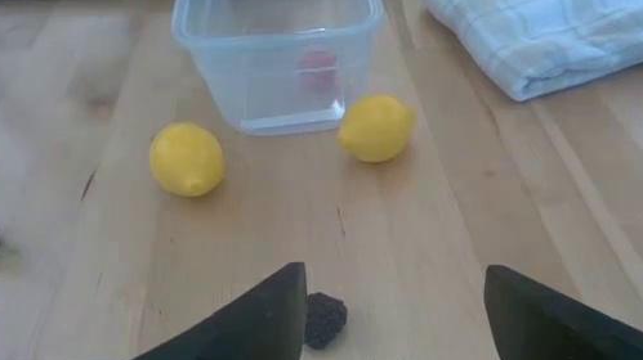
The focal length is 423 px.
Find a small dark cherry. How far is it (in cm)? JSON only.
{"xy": [324, 321], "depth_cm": 20.8}
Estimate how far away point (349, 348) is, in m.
0.211
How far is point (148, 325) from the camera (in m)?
0.220
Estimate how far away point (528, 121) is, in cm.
30.8
